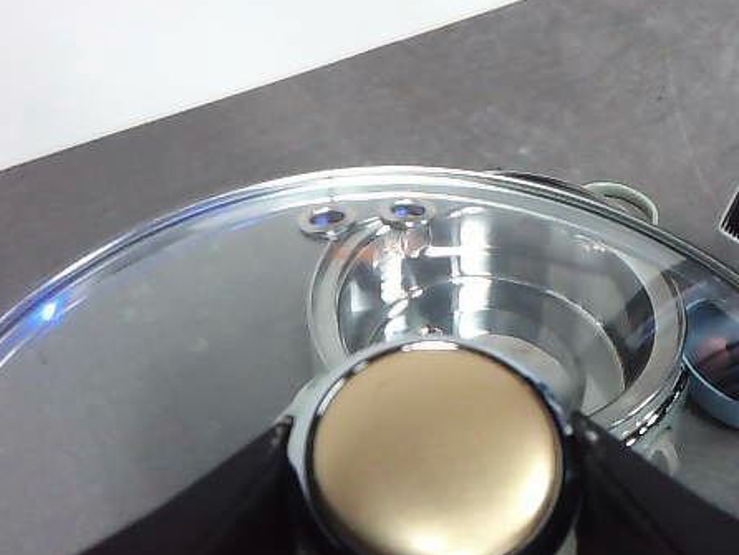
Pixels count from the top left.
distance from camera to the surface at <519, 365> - 4 in
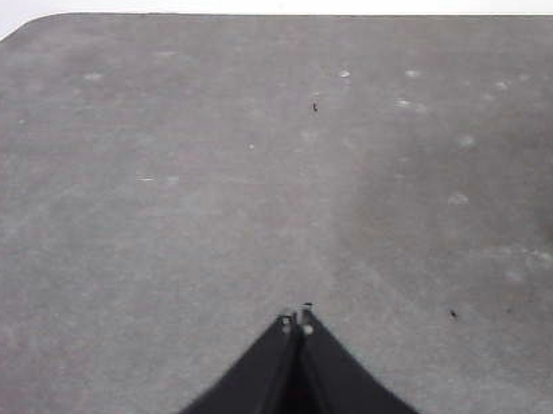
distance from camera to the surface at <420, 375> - 11 in
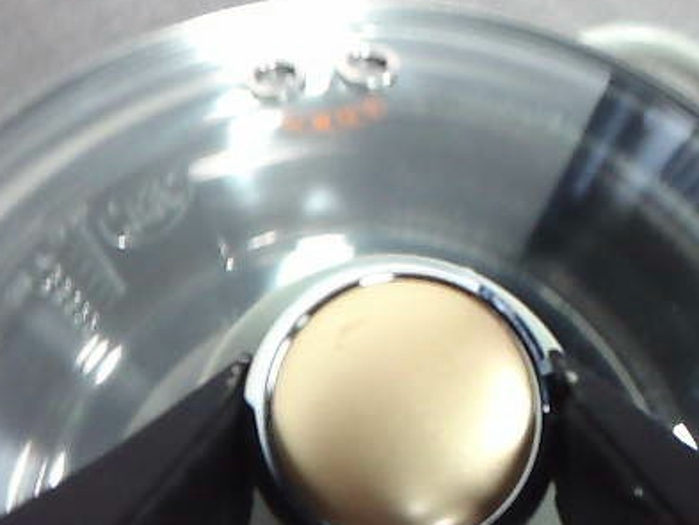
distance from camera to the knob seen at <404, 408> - 4 in
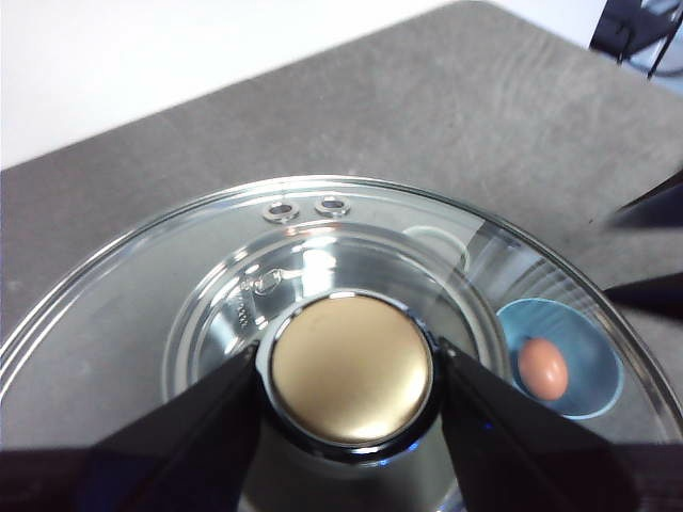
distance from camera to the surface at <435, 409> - 4 in
